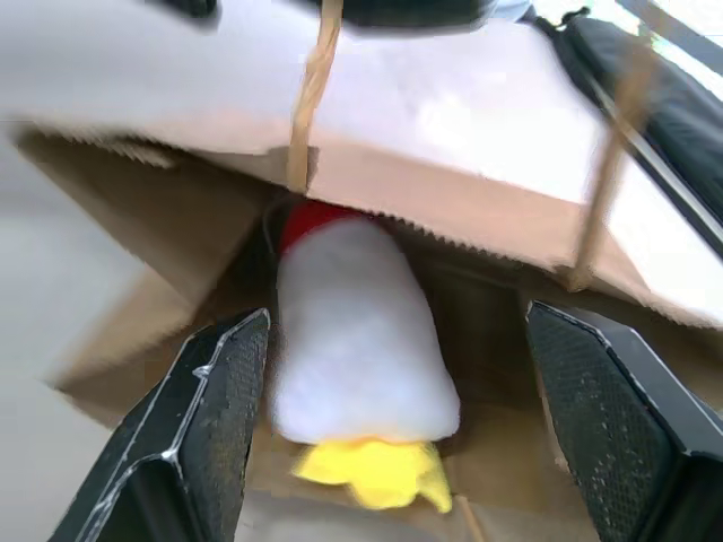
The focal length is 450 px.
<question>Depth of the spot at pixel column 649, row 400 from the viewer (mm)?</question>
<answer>Approx. 61 mm.</answer>
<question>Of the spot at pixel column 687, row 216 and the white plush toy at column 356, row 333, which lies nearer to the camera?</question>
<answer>The white plush toy at column 356, row 333.</answer>
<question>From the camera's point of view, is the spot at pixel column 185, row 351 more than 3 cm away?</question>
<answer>Yes.</answer>
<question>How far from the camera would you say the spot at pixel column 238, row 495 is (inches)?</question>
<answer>Approx. 3.0 in.</answer>
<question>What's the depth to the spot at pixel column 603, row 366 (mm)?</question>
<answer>Approx. 70 mm.</answer>
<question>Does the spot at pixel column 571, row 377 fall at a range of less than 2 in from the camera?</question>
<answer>No.</answer>
